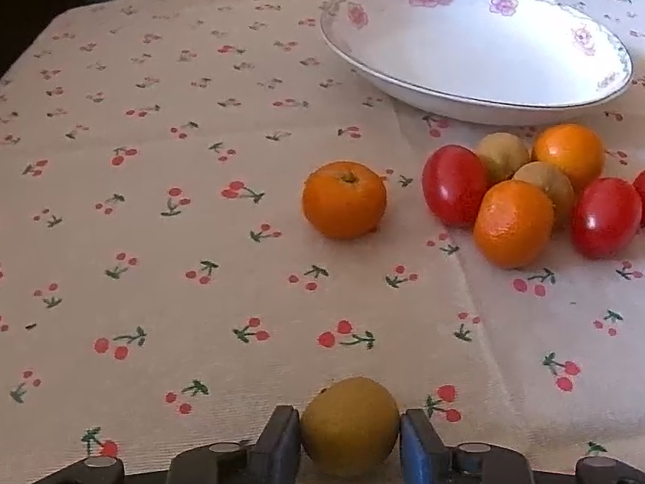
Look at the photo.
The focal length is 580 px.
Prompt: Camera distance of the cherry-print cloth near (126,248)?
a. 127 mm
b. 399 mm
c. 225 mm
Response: c.

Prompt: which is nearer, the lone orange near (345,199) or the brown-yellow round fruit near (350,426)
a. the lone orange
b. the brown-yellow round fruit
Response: b.

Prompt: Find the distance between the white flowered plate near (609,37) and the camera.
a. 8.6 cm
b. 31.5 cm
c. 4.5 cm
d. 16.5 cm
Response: b.

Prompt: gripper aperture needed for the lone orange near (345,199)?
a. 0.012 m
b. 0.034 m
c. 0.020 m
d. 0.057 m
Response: b.

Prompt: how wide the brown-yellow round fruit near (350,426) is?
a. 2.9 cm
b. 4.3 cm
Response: a.

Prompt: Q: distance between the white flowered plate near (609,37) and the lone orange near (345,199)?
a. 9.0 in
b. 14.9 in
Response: a.

